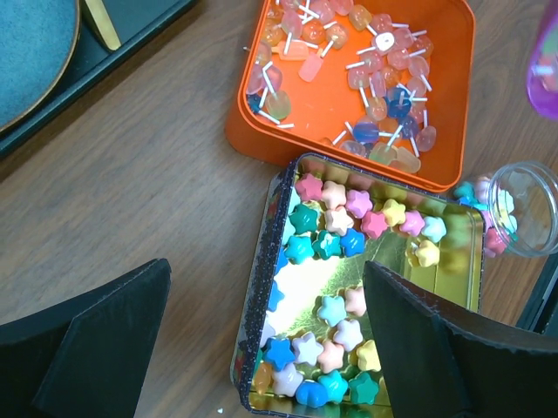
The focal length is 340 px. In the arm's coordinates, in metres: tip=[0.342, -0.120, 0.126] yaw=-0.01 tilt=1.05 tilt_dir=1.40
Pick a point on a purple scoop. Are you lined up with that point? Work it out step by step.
Purple scoop: pixel (543, 99)
Where the gripper would land, going straight down: (229, 270)
Error right in the picture ≈ 0.147 m
Error up in the picture ≈ 0.090 m
Picture right, in the arm's axes = (cos(yaw), sin(yaw)) = (cos(-0.01), sin(-0.01)) = (1.000, -0.010)
Picture up, in the arm's axes = (-sin(yaw), cos(yaw)) = (0.010, 1.000)
Move = error right × picture right + error up × picture up = 0.147 × (1.000, -0.010) + 0.090 × (0.010, 1.000) = (0.148, 0.089) m
Target = tip + move = (0.342, -0.120) + (0.148, 0.089) = (0.490, -0.031) m
Distance to move = √(0.148² + 0.089²) = 0.173 m
Lined up (within 0.02 m)? 0.173 ≥ 0.02, so no
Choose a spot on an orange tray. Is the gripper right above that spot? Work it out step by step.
Orange tray: pixel (324, 102)
Where the gripper would land, going straight down: (229, 270)
Error right in the picture ≈ 0.079 m
Error up in the picture ≈ 0.147 m
Picture right, in the arm's axes = (cos(yaw), sin(yaw)) = (cos(-0.01), sin(-0.01)) = (1.000, -0.010)
Picture up, in the arm's axes = (-sin(yaw), cos(yaw)) = (0.010, 1.000)
Move = error right × picture right + error up × picture up = 0.079 × (1.000, -0.010) + 0.147 × (0.010, 1.000) = (0.080, 0.146) m
Target = tip + move = (0.342, -0.120) + (0.080, 0.146) = (0.422, 0.026) m
Distance to move = √(0.080² + 0.146²) = 0.166 m
Lined up (within 0.02 m)? 0.166 ≥ 0.02, so no
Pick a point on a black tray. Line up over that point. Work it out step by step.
Black tray: pixel (138, 19)
Where the gripper would land, going straight down: (229, 270)
Error right in the picture ≈ -0.078 m
Error up in the picture ≈ 0.190 m
Picture right, in the arm's axes = (cos(yaw), sin(yaw)) = (cos(-0.01), sin(-0.01)) = (1.000, -0.010)
Picture up, in the arm's axes = (-sin(yaw), cos(yaw)) = (0.010, 1.000)
Move = error right × picture right + error up × picture up = -0.078 × (1.000, -0.010) + 0.190 × (0.010, 1.000) = (-0.076, 0.191) m
Target = tip + move = (0.342, -0.120) + (-0.076, 0.191) = (0.266, 0.071) m
Distance to move = √((-0.076)² + 0.191²) = 0.206 m
Lined up to begin with (within 0.02 m)? 0.206 ≥ 0.02, so no
